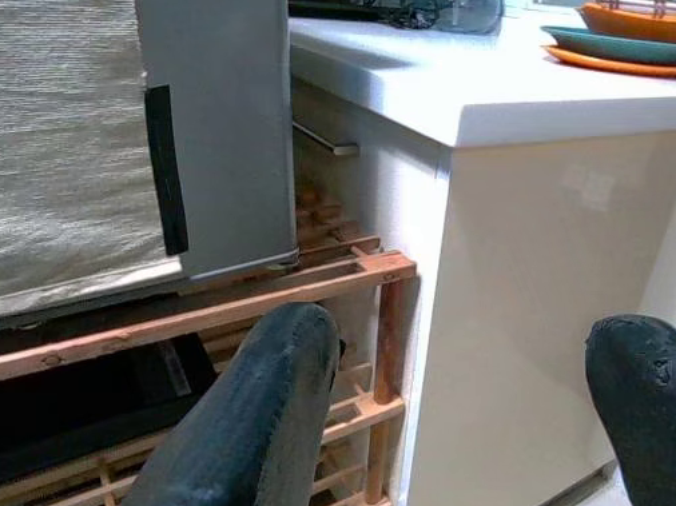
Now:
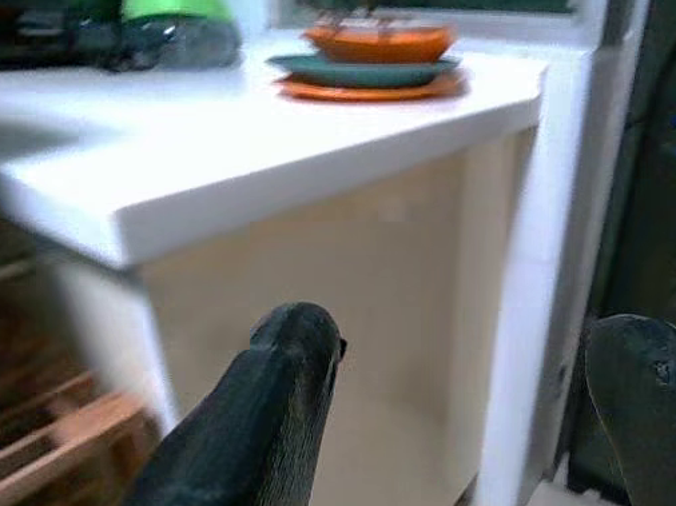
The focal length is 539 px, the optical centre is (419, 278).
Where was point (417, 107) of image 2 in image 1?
[668, 82]
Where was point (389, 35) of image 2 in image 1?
[663, 13]
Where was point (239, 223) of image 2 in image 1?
[528, 136]
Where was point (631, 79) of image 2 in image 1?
out of view
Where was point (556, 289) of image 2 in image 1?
out of view
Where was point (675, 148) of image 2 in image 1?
out of view
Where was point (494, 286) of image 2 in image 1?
out of view
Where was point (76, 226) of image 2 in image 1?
[423, 112]
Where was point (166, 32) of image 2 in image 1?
out of view
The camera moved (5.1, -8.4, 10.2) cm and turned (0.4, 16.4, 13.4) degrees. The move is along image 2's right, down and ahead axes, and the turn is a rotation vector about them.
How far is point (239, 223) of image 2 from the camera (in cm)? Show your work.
Match in image 1: (528, 136)
Lens distortion: small
Without the rotation = (528, 136) rotated by (-0.4, -16.4, -13.4) degrees = (338, 138)
Disparity in x = 338 − 239 = 99 px
Pixels from centre = 338 − 419 = -81 px
Depth = (focal length × move right − pixels from centre × move ahead) / disparity = (539 × 5.1 − (-81) × 10.2) / 99 = (2748.9 − (-826.2)) / 99 = 3575.1 / 99 = 36.1 cm
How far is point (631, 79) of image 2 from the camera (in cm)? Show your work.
Match in image 1: out of view, so can't triangulate
Depth ≈ 71.9 cm
